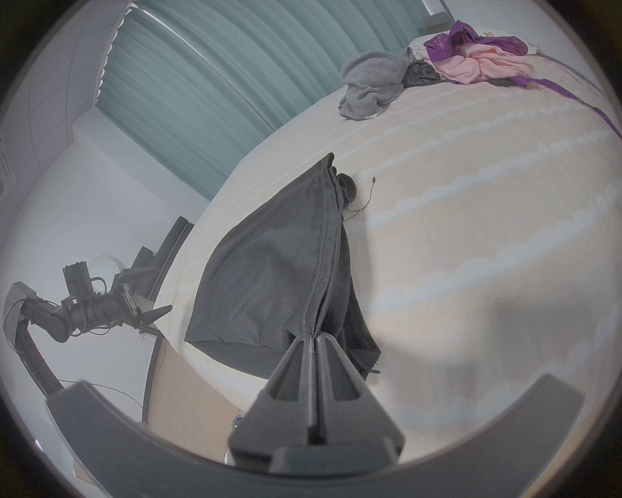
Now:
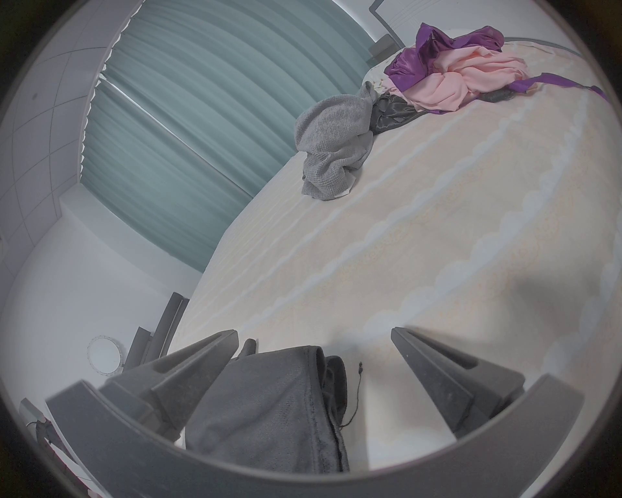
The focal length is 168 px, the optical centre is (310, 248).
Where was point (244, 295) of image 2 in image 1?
[276, 181]
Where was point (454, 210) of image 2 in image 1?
[438, 123]
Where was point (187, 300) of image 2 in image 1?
[192, 223]
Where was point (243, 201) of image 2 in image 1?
[265, 133]
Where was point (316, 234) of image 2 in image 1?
[348, 136]
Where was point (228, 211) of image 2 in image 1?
[247, 142]
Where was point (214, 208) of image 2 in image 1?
[234, 137]
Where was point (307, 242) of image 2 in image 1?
[340, 141]
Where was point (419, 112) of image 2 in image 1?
[442, 79]
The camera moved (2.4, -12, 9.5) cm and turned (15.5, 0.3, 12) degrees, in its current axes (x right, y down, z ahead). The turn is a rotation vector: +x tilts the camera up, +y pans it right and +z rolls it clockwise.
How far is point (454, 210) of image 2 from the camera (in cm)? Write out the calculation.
Match in image 1: (438, 123)
Lens distortion: too large to triangulate
Estimated depth ≈ 10.3 cm
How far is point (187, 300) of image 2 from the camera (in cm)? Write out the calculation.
Match in image 1: (192, 223)
Lens distortion: too large to triangulate
Estimated depth ≈ 194.9 cm
